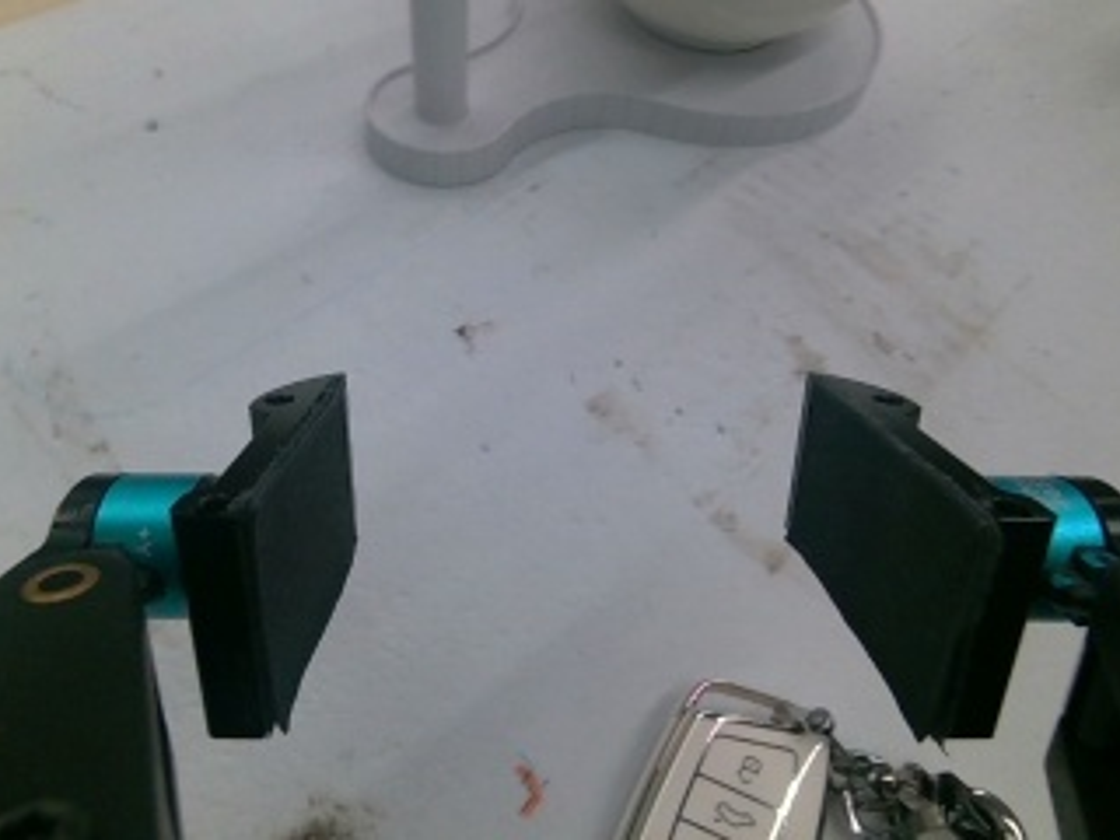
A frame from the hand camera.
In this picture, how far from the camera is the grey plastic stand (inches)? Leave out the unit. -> 12
